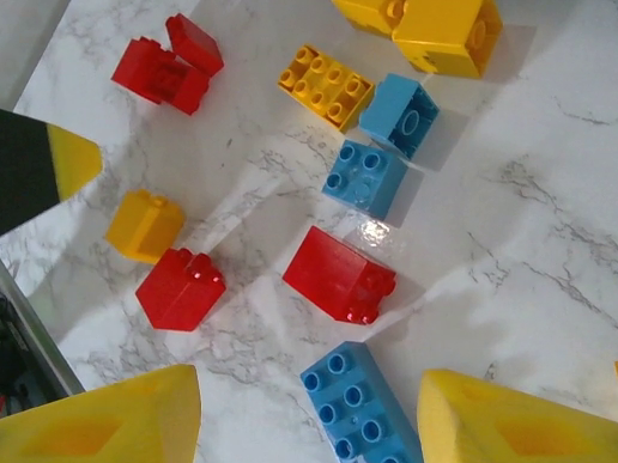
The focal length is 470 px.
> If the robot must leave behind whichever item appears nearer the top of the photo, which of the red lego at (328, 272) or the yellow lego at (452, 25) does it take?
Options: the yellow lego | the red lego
the red lego
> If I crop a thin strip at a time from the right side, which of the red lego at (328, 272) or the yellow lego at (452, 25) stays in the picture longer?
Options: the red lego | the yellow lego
the red lego
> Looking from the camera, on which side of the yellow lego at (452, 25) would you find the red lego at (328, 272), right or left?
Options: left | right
left
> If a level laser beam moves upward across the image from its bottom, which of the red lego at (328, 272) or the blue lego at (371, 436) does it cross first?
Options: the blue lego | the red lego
the blue lego
